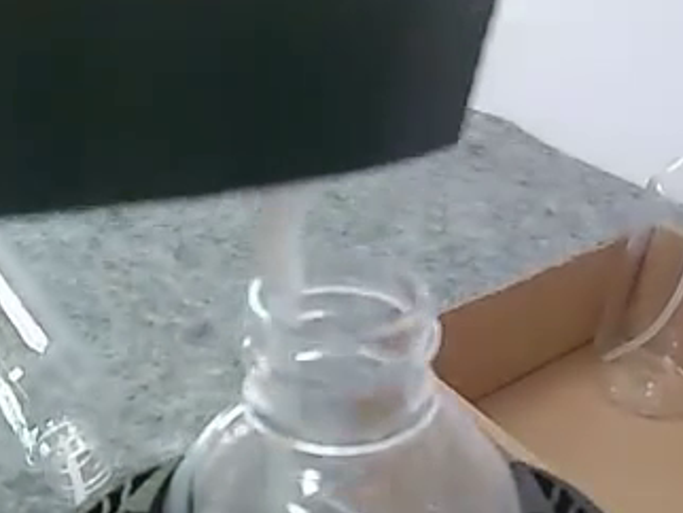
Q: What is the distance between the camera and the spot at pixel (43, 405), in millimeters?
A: That's 311mm.
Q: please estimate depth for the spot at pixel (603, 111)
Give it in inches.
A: Maybe 20.7in.
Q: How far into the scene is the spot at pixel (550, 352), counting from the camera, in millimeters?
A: It's roughly 364mm from the lens.
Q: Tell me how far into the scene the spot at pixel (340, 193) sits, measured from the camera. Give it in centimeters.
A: Roughly 46.6cm from the viewpoint.
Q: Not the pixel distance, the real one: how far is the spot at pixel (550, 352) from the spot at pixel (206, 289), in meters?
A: Close to 0.137m.
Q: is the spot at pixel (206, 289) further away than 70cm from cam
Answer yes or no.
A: no
